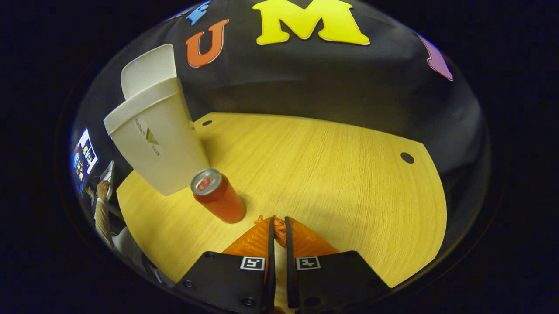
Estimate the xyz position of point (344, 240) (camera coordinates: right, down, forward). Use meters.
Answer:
(0.111, 0.155, 0.185)

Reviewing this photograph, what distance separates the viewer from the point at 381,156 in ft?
1.084

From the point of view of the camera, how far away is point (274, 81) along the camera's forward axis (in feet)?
1.366

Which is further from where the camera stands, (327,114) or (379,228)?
(327,114)

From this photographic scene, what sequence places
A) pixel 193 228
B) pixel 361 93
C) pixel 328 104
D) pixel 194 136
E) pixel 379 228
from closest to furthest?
1. pixel 379 228
2. pixel 193 228
3. pixel 194 136
4. pixel 361 93
5. pixel 328 104

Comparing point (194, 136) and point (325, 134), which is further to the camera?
point (325, 134)

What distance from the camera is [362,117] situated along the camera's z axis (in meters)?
0.412

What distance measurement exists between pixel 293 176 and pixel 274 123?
286mm

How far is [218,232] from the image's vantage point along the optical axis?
215mm

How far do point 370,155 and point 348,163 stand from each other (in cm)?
9.0

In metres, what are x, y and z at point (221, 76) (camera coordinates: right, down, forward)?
(-0.244, -0.401, 0.440)

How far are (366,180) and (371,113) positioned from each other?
0.284 m

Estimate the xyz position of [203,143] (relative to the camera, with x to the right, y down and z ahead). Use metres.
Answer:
(-0.286, -0.075, 0.459)

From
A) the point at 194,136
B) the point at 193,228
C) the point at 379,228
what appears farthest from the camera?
the point at 194,136

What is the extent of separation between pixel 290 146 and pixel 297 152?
0.115ft

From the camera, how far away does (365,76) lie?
280mm

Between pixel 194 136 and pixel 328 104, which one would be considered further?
pixel 328 104

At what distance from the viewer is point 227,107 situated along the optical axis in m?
0.601

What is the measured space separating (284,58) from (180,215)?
579mm

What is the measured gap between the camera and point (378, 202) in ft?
0.751

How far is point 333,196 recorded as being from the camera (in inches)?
10.24

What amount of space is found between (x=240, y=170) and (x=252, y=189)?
0.075m

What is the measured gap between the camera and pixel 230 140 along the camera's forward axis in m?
0.451
